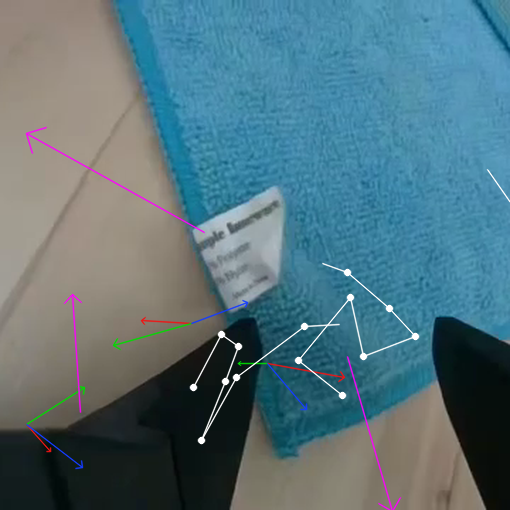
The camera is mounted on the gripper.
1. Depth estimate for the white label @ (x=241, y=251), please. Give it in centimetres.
approx. 10.6 cm
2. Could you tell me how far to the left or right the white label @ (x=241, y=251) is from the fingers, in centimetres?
left by 2.3 cm
